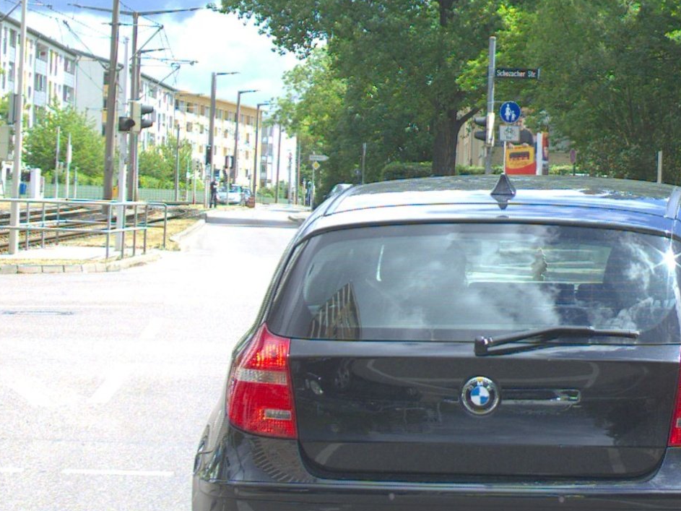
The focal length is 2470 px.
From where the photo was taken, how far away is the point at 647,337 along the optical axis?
6474mm

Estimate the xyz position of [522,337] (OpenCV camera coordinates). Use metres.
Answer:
(0.47, 0.21, 6.43)

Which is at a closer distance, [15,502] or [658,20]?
[15,502]

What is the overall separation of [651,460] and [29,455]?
21.0ft

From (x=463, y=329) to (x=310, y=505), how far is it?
73cm

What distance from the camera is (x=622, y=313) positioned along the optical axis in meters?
6.88

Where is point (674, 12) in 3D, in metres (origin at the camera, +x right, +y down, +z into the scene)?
(6.32, -4.56, 46.59)

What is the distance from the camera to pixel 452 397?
6345 millimetres

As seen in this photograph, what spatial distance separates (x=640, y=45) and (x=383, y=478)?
149 feet

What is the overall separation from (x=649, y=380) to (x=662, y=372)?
0.06m

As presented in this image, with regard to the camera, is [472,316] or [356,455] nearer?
[356,455]

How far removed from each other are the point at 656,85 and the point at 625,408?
155 feet

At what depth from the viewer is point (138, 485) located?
11.3 m

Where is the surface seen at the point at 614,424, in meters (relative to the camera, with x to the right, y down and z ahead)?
(0.70, 0.43, 6.27)

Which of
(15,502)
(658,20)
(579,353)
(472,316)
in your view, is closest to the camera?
(579,353)

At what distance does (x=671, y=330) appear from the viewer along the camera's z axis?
22.8 feet

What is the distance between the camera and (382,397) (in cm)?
631

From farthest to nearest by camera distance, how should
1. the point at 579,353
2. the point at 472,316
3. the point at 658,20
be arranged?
the point at 658,20 → the point at 472,316 → the point at 579,353

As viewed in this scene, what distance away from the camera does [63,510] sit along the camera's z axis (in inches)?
412

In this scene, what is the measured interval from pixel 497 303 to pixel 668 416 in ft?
2.74

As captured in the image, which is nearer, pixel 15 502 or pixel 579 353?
pixel 579 353

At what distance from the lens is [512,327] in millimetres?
6867

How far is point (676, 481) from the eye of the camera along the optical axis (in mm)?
6197
